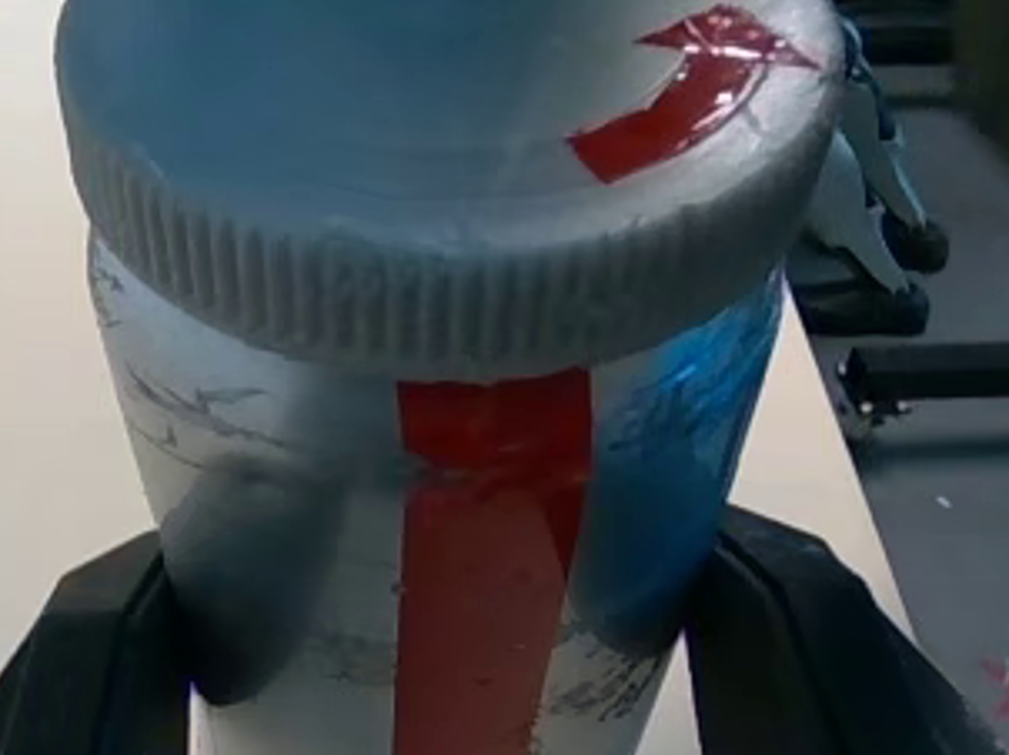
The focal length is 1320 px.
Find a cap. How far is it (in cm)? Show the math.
Pixel: (439, 105)
Edge pixels: (61, 103), (836, 103)
Apparent span = 836 − 61 = 775 px
True span ≈ 4.6 cm
Distance from the camera = focal length × true span ÷ apparent span = 1320 × 4.6 ÷ 775 = 7.8 cm
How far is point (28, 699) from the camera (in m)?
0.095
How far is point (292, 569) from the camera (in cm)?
9.3
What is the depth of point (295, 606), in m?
0.096
